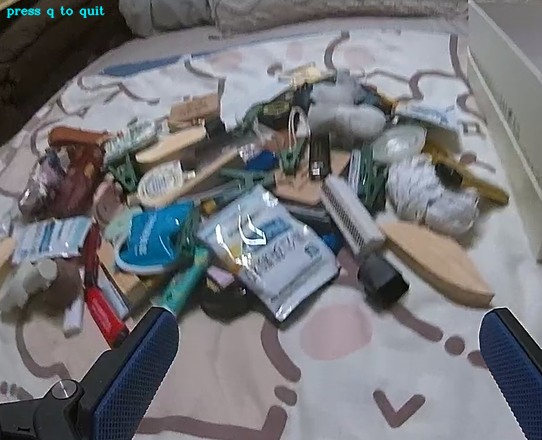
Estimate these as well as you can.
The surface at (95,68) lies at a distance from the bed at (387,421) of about 98cm.
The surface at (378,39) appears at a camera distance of 47cm.
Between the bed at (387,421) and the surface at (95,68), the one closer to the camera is the bed at (387,421).
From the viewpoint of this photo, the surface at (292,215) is 29cm away.
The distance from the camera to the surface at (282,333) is 23cm.
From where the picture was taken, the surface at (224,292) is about 26cm away.
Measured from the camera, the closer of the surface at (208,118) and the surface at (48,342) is the surface at (48,342).
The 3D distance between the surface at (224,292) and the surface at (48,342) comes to 18cm.
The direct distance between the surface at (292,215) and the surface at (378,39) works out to 35cm.
